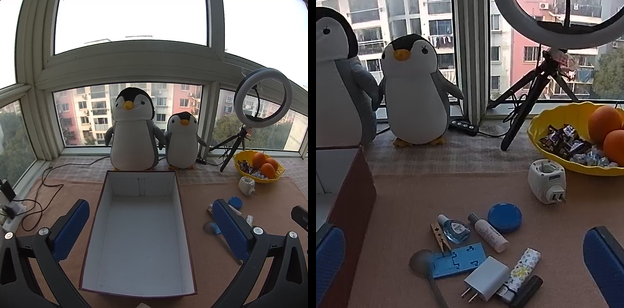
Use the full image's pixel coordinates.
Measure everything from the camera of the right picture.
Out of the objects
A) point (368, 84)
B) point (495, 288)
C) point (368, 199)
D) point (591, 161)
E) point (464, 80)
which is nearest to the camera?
point (495, 288)

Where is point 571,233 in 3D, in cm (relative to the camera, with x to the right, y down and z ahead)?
(15.0, 11.7, 38.9)

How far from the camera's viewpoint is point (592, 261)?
0.097 meters

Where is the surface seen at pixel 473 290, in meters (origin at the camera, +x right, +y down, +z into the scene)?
(0.006, 0.171, 0.326)

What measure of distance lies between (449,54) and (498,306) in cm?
49.2

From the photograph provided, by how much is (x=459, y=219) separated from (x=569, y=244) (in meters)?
0.168

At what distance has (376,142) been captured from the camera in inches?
22.91

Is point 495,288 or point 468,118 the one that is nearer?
point 495,288

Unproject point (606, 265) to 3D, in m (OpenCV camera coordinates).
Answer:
(0.048, 0.040, 0.086)

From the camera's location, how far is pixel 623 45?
568 mm

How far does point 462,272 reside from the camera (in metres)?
0.347

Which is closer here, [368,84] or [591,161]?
[591,161]

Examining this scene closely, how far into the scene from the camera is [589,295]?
0.308 m

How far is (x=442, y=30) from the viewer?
55.1 centimetres

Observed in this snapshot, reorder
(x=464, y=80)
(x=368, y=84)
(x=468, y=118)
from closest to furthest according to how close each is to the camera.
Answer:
(x=368, y=84) → (x=464, y=80) → (x=468, y=118)

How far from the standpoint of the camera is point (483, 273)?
323 mm

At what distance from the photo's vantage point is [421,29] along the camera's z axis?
0.548 m

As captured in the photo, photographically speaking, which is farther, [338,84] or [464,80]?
[464,80]

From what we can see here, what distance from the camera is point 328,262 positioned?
0.090m

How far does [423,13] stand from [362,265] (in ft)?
1.575

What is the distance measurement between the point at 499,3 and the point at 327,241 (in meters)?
0.394

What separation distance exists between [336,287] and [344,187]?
0.412 ft

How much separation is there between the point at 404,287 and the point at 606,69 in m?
0.624
